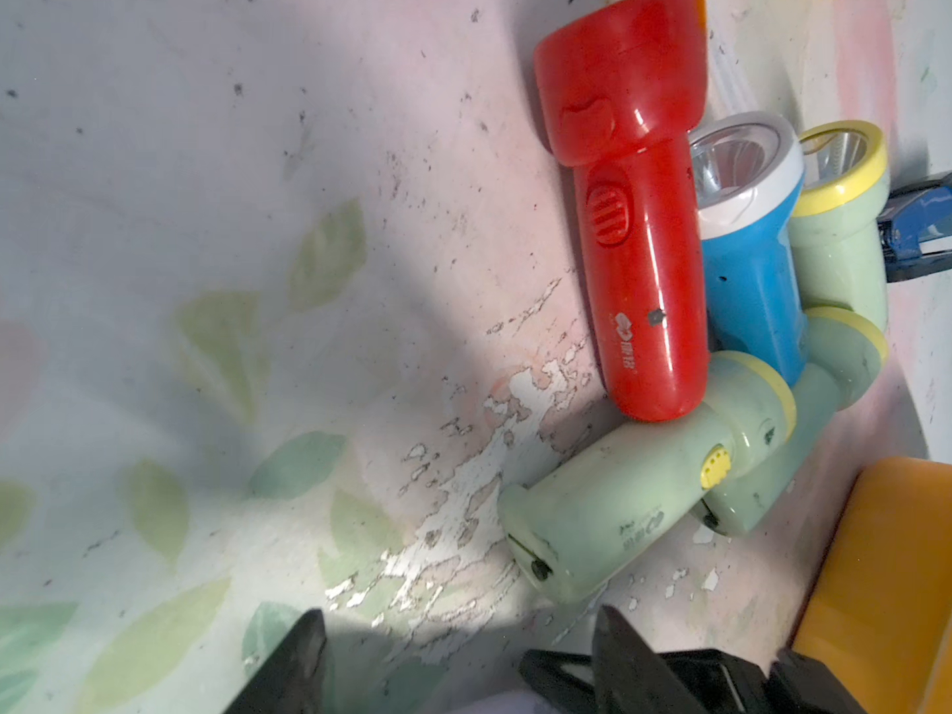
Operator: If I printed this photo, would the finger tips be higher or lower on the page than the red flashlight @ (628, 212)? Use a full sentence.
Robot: In the photo, the finger tips appear lower than the red flashlight @ (628, 212).
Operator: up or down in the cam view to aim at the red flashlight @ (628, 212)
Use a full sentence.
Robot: To line up on the red flashlight @ (628, 212), the camera view shows the gripper should go up.
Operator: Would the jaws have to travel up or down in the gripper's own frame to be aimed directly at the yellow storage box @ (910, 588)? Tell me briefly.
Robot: You'd move down.
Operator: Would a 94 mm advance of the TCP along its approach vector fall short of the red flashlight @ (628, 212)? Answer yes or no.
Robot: No.
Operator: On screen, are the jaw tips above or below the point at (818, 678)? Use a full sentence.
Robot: In the picture, the jaw tips are above the point at (818, 678).
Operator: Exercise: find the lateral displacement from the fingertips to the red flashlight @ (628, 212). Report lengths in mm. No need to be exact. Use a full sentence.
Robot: Measured left/right from the fingertips, the red flashlight @ (628, 212) sits 49 mm to the right.
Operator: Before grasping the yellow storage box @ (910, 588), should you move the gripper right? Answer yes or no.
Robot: Yes.
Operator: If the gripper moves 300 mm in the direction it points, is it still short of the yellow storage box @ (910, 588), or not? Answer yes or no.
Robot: No.
